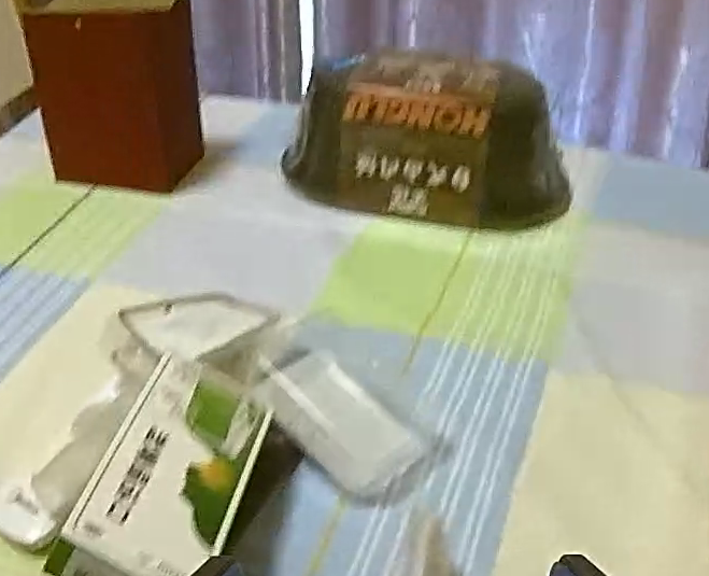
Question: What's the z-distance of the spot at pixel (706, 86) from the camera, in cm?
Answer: Approximately 135.1 centimetres.

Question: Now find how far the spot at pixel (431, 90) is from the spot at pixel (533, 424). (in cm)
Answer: Approximately 23.8 centimetres.

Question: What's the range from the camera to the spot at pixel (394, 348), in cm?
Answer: Approximately 44.7 centimetres.

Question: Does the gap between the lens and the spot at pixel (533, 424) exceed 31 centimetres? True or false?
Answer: True.

